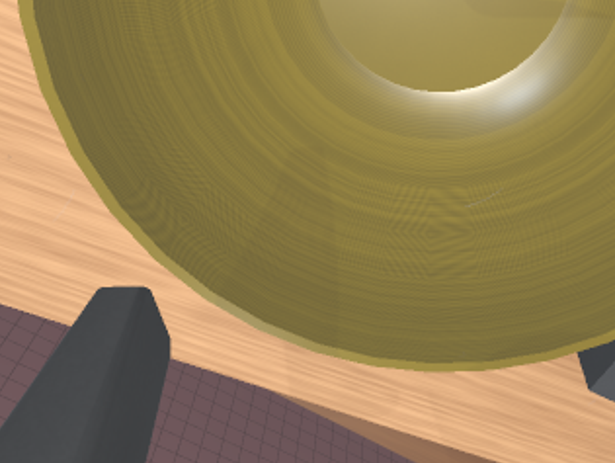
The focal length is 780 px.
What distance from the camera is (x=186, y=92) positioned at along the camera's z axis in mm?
208

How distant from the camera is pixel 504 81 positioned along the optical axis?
0.22 metres

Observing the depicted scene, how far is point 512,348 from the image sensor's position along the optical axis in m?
0.20

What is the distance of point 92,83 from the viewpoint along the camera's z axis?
18.4 centimetres

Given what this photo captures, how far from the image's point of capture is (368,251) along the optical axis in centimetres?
22.3

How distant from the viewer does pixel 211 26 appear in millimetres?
210

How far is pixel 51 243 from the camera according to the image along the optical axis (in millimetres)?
275

